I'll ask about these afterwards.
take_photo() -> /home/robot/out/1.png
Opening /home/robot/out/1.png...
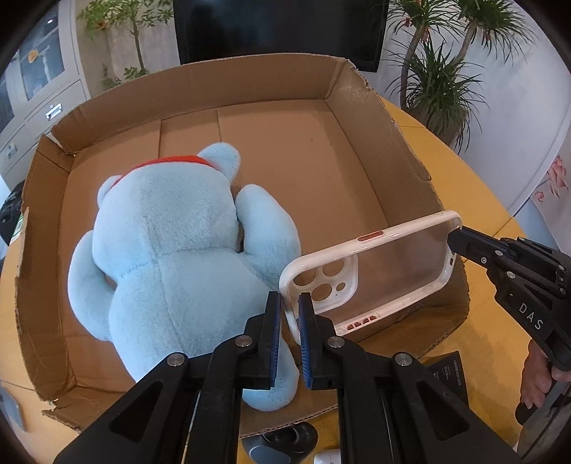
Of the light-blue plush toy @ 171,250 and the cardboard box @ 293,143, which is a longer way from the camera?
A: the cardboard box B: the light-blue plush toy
A
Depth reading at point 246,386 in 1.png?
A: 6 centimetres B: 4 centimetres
A
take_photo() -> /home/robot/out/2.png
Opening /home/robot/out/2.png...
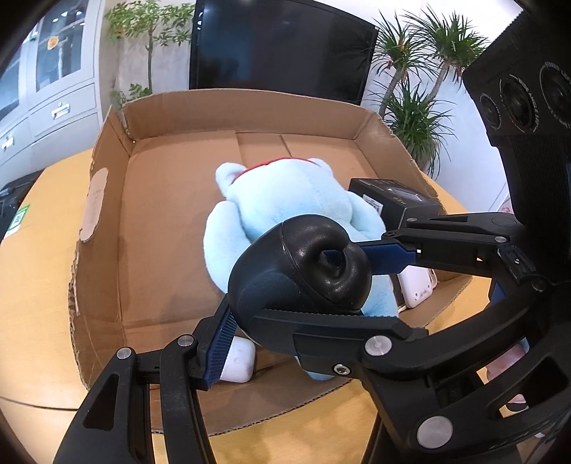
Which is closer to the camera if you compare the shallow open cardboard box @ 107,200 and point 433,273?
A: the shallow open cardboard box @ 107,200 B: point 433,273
A
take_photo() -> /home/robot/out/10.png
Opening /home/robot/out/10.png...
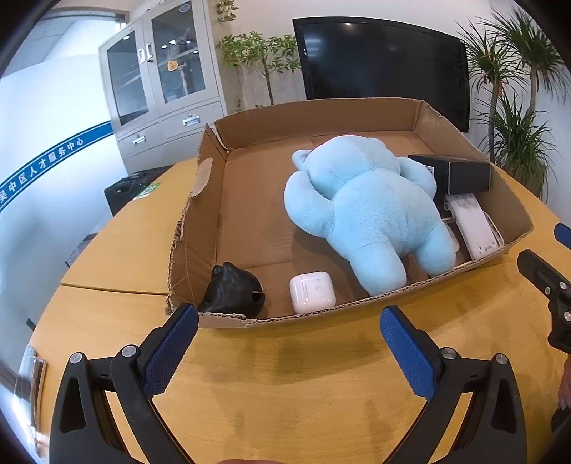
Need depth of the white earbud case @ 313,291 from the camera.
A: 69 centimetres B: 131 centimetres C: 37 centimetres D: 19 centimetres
D
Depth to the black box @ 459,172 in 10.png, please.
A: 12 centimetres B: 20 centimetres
B
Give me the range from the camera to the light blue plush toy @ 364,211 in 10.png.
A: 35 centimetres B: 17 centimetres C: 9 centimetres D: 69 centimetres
B
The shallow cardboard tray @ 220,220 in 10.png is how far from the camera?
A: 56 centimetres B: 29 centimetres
B
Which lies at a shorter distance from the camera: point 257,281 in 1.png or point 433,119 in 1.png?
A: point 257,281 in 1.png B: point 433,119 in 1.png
A
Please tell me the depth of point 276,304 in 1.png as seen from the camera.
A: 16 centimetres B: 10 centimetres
B
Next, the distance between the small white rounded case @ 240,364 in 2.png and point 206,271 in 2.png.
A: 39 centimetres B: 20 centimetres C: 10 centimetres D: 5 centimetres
C
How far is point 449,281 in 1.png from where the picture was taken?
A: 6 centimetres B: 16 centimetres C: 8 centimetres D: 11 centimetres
B
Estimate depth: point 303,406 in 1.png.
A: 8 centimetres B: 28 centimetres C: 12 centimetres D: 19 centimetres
C
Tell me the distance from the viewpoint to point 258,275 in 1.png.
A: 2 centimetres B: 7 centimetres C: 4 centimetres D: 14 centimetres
D
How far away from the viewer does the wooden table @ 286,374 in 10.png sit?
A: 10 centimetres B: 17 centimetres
B
